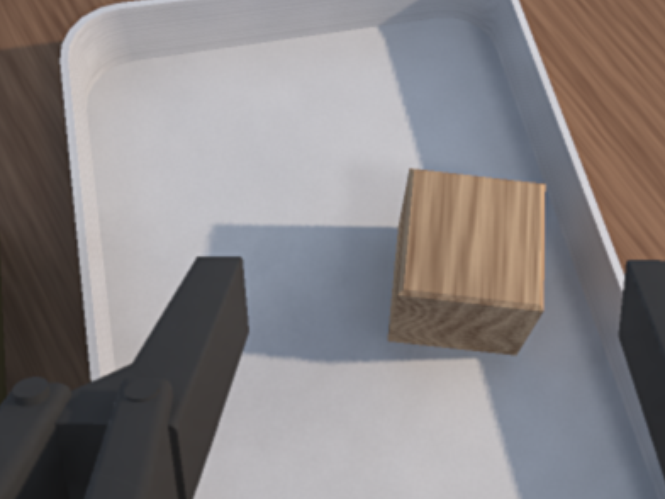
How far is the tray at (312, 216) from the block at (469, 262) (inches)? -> Straight line: 2.3 inches.
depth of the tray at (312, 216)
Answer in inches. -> Approximately 10.5 inches.
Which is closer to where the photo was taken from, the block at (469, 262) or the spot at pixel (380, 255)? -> The block at (469, 262), it seems.
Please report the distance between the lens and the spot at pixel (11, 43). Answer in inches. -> Approximately 11.5 inches.
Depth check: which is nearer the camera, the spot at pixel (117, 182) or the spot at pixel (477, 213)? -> That would be the spot at pixel (477, 213).
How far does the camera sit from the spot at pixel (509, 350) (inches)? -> 9.7 inches or so.
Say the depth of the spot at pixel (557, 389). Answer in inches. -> Roughly 9.7 inches from the viewpoint.
